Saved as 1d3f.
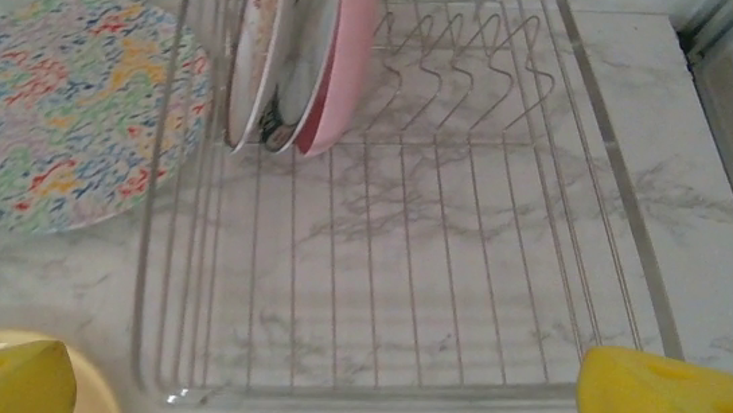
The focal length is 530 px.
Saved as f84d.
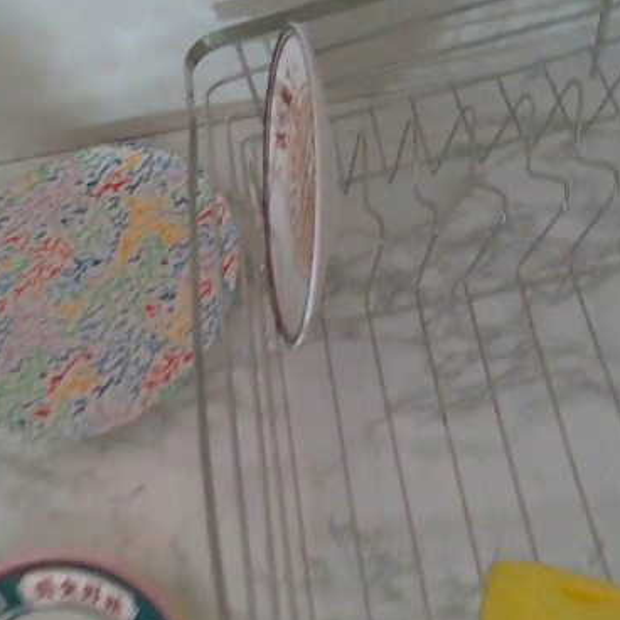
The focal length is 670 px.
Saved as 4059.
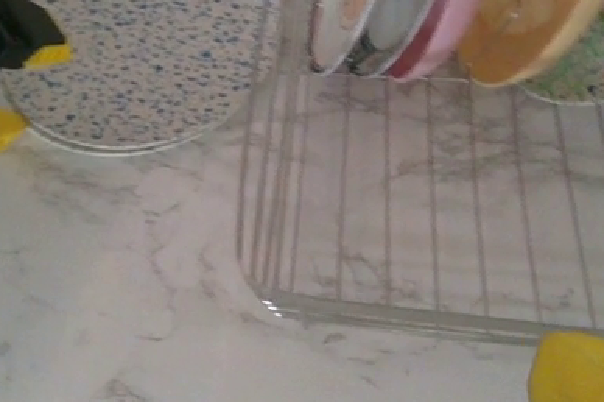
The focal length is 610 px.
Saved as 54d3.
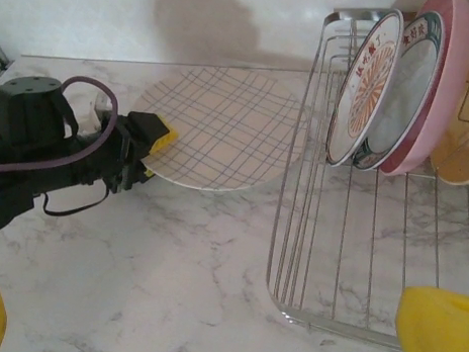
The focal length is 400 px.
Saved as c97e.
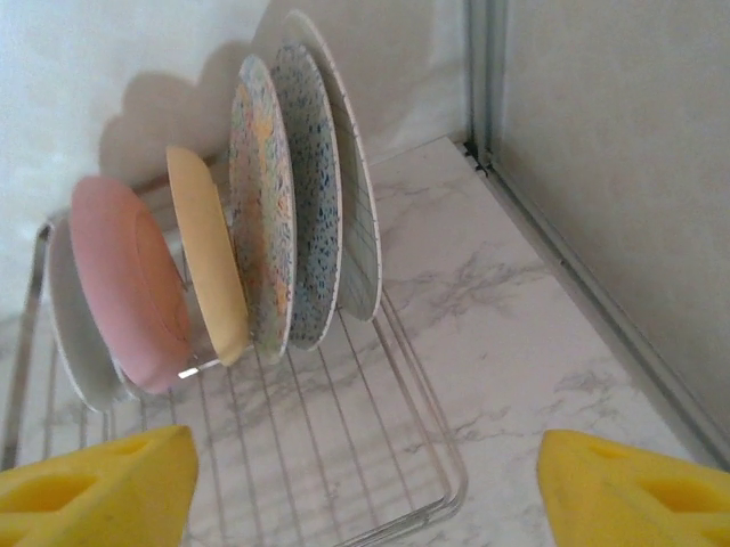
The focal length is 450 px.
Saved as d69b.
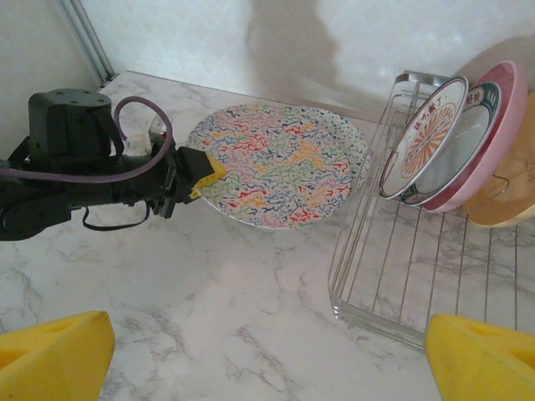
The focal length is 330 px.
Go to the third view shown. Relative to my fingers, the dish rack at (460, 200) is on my right.
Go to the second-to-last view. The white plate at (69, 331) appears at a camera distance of 13.1 inches.
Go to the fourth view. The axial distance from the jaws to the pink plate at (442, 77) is 10.0 inches.
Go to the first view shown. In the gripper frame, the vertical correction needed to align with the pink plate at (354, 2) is 1.2 inches up.
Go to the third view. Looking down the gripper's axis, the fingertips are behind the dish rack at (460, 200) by 12.2 inches.
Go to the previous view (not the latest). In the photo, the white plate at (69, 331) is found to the left of the gripper.
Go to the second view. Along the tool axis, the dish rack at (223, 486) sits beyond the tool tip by 11.0 inches.
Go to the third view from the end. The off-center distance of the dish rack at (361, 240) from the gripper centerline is 7.0 inches to the right.
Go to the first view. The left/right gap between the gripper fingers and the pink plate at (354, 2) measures 0.6 inches to the right.
